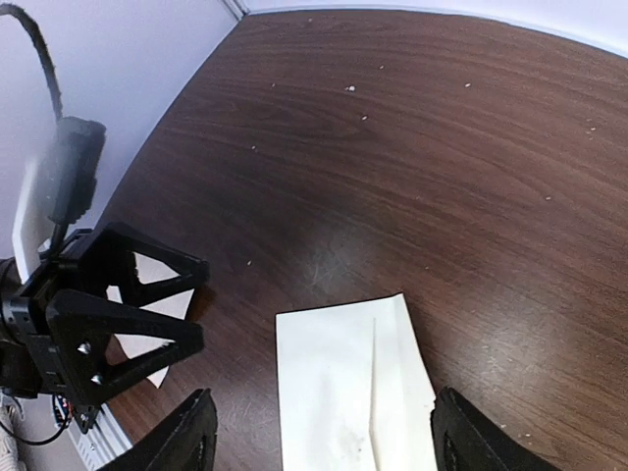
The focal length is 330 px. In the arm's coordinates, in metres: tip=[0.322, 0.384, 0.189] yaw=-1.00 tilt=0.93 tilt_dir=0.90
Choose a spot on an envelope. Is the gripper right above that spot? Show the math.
Envelope: pixel (356, 392)
Going straight down, the gripper lands at: (411, 390)
Offset right in the image ≈ -0.044 m
Offset up in the image ≈ 0.000 m
Image right, in the arm's axes = (cos(yaw), sin(yaw)) = (cos(-1.00), sin(-1.00)) = (0.540, -0.841)
Image up, in the arm's axes = (-sin(yaw), cos(yaw)) = (0.841, 0.540)
Move = offset right × image right + offset up × image up = -0.044 × (0.540, -0.841) + 0.000 × (0.841, 0.540) = (-0.024, 0.037) m
Target = tip + move = (0.322, 0.384) + (-0.024, 0.037) = (0.298, 0.421) m
Length of the move = √((-0.024)² + 0.037²) = 0.044 m
Lined up (within 0.02 m)? 0.044 ≥ 0.02, so no
